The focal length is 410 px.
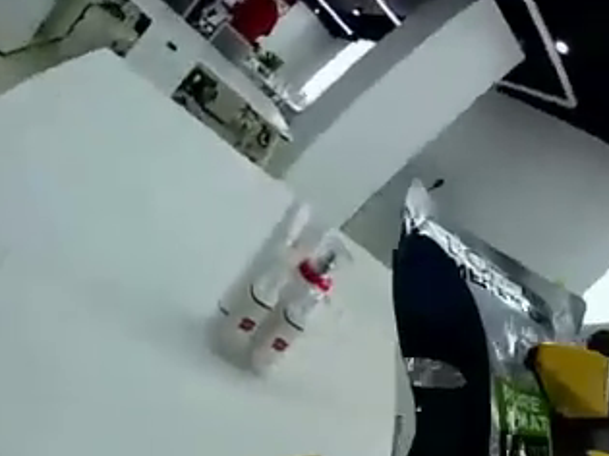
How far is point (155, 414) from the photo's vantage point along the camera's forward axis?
28.6cm

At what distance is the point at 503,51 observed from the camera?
267.9 cm

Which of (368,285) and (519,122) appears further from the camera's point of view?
(519,122)

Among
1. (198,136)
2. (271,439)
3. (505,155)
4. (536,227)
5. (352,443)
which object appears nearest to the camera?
(271,439)

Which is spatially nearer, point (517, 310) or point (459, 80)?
point (517, 310)

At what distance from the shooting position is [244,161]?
3.777 ft

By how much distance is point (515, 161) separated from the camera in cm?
301.0

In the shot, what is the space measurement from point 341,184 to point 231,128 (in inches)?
75.21

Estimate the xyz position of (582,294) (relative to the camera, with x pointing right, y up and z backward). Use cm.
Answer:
(173.3, -40.6, -211.3)

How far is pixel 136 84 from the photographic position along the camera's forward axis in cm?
90.1

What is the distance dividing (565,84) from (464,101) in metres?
0.88

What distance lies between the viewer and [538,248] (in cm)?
249.1

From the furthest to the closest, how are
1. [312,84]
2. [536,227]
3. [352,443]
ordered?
[312,84], [536,227], [352,443]

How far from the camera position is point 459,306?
0.406 ft

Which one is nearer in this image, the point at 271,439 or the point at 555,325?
the point at 555,325

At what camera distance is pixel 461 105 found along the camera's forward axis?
2.86 metres

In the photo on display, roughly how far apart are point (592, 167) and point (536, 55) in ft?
3.47

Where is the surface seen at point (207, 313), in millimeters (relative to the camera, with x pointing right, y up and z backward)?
(-115, -93, -457)

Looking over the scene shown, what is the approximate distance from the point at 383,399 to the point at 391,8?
187.79 inches

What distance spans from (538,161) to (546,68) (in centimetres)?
81.7

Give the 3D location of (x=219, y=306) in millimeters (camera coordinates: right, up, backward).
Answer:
(-97, -81, -440)

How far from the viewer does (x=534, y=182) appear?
2.78m

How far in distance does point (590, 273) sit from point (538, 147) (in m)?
1.26
